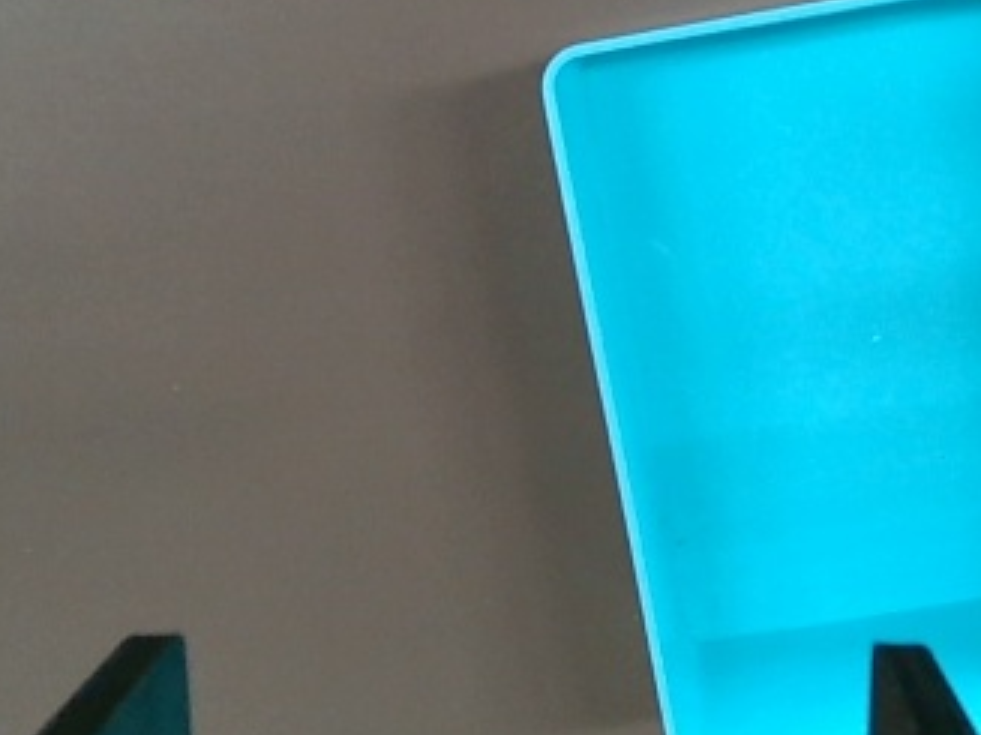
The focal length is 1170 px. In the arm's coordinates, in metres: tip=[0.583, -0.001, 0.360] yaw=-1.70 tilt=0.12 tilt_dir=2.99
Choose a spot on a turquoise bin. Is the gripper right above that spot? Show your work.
Turquoise bin: at (904, 241)
Spot straight below the gripper: (580, 241)
Gap right in the image: about 0.144 m
Gap up in the image: about -0.026 m
Image right, in the arm's axes = (cos(yaw), sin(yaw)) = (cos(-1.70), sin(-1.70)) = (-0.129, -0.992)
Image up, in the arm's axes = (-sin(yaw), cos(yaw)) = (0.992, -0.129)
Move = gap right * image right + gap up * image up = 0.144 * (-0.129, -0.992) + (-0.026) * (0.992, -0.129) = (-0.044, -0.139) m
Target = tip + move = (0.583, -0.001) + (-0.044, -0.139) = (0.539, -0.140) m
Distance to move = sqrt((-0.044)^2 + (-0.139)^2) = 0.146 m
Lined up (within 0.02 m)? 0.146 >= 0.02, so no
